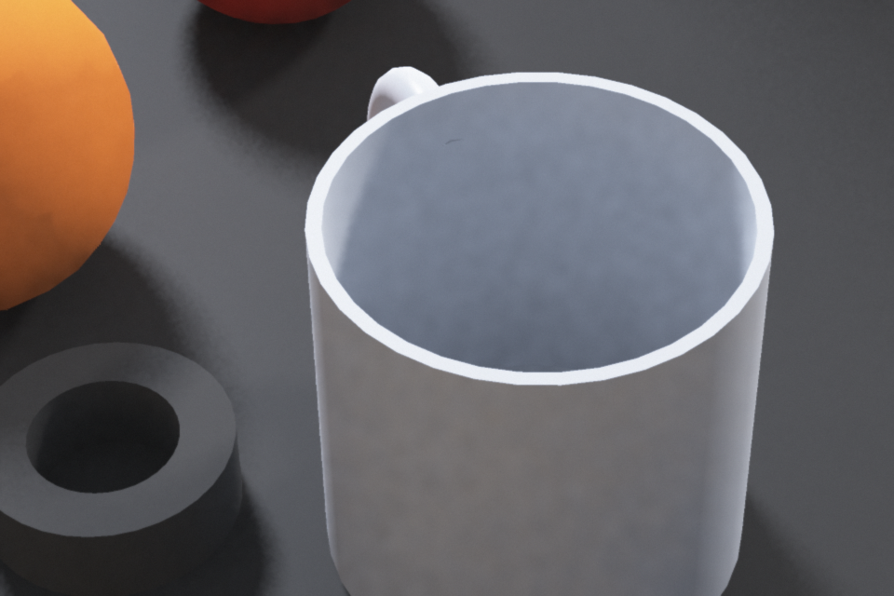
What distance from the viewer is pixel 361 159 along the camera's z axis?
47.1 centimetres

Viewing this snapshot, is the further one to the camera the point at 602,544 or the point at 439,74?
the point at 439,74

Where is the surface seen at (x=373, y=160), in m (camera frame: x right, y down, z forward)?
(-0.014, -0.027, 0.475)

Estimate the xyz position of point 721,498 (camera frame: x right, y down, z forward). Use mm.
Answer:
(53, 39, 467)

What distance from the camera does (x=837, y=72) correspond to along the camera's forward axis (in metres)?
0.62

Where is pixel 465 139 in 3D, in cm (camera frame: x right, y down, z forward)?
(0.4, -3.2, 48.8)

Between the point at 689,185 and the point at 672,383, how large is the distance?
65 millimetres

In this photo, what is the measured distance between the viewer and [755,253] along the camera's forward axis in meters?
0.44

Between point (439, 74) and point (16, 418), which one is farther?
point (439, 74)

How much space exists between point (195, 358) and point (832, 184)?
0.16 m

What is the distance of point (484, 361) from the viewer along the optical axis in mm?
533

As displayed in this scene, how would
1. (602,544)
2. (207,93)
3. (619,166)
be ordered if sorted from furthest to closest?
(207,93), (619,166), (602,544)

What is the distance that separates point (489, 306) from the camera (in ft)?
1.71

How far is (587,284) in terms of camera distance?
51.6 centimetres

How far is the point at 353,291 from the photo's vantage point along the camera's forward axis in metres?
0.49

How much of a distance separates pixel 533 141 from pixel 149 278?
4.60 inches

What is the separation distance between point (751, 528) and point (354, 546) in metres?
0.09

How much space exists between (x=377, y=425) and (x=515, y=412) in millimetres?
32

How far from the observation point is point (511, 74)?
1.582 ft

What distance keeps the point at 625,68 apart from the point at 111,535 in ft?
0.68

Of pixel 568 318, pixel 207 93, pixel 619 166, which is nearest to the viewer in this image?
pixel 619 166

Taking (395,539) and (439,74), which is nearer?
(395,539)

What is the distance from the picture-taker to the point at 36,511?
1.597 feet
